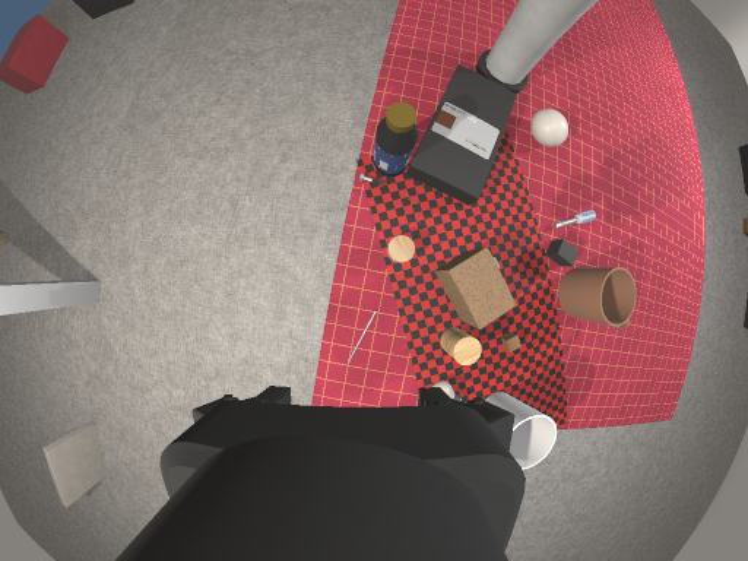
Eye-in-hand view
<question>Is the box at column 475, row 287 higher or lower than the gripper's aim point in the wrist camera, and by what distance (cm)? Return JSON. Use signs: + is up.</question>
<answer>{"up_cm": 5.0}</answer>
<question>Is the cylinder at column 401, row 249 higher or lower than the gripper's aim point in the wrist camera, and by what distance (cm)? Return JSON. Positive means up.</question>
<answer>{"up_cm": 9.6}</answer>
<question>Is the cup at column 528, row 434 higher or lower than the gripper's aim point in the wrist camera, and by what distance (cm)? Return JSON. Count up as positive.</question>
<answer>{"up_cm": -16.2}</answer>
